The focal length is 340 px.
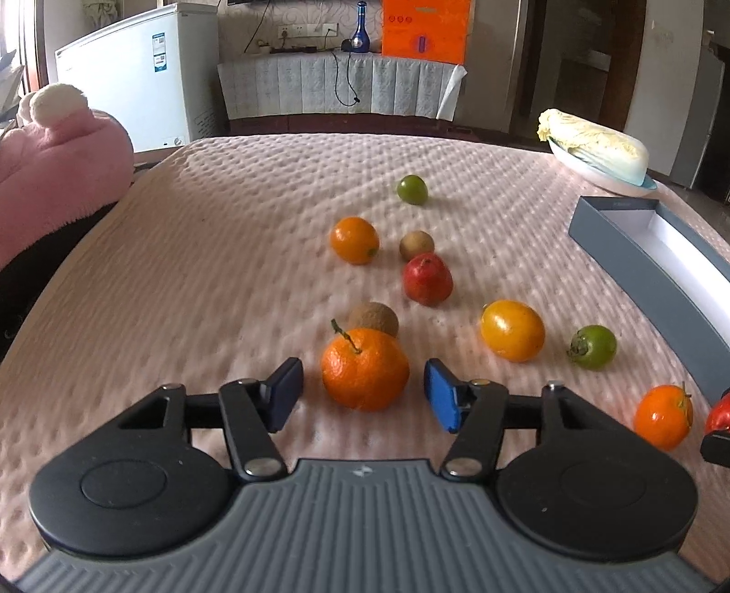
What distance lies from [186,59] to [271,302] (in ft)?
5.351

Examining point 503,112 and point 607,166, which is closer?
point 607,166

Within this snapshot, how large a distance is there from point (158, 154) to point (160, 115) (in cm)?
124.2

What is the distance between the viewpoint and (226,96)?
145.4 centimetres

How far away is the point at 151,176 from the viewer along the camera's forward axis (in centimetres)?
32.8

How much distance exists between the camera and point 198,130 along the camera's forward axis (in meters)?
1.450

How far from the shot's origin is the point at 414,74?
1401 mm

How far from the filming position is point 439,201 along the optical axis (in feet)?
1.034

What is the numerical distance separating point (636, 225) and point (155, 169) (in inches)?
22.64

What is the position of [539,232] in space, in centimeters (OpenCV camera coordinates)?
(16.4, -5.1, 28.7)

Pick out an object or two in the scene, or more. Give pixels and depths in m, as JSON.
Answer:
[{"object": "large stemmed orange tangerine", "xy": [365, 370], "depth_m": 0.142}, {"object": "white plate", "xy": [599, 178], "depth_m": 0.374}, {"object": "pink quilted tablecloth", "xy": [205, 274], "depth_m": 0.221}]

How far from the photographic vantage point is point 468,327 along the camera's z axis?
0.650 feet

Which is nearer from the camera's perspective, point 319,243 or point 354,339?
point 354,339

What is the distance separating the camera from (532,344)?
0.544 feet

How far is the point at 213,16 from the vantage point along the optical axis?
129.8 centimetres

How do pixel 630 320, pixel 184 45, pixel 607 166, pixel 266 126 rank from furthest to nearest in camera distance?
pixel 266 126, pixel 184 45, pixel 607 166, pixel 630 320

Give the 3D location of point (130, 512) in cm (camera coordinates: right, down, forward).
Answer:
(-4.2, 4.0, 3.9)

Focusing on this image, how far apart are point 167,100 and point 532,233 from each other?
1.659 meters
